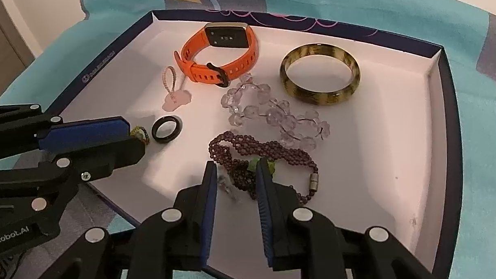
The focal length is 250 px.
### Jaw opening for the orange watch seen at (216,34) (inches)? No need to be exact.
3 inches

